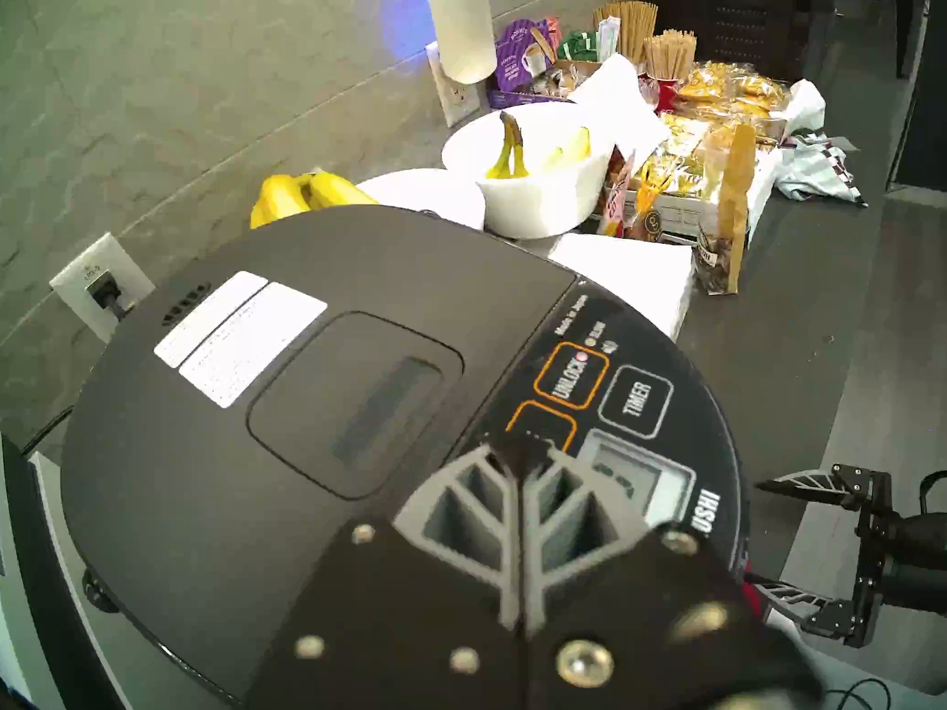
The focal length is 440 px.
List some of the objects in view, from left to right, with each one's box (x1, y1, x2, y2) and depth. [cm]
- yellow banana: [251, 175, 310, 229], 39.6 cm
- yellow banana: [307, 172, 378, 209], 42.0 cm
- white bowl: [357, 168, 485, 231], 48.4 cm
- white bowl: [441, 102, 615, 239], 51.8 cm
- yellow banana: [486, 111, 529, 179], 49.6 cm
- purple box: [487, 86, 569, 110], 67.7 cm
- yellow banana: [543, 127, 591, 171], 60.5 cm
- wooden stir stick bundle: [594, 1, 658, 66], 81.2 cm
- packaged pastry: [597, 146, 634, 237], 58.0 cm
- packaged pastry: [624, 161, 670, 241], 62.2 cm
- wooden stir stick bundle: [644, 30, 696, 81], 83.1 cm
- packaged pastry: [678, 62, 729, 101], 79.1 cm
- brown snack bag: [694, 124, 756, 294], 55.6 cm
- packaged pastry: [729, 68, 788, 110], 73.4 cm
- checkered cloth: [775, 133, 868, 207], 69.7 cm

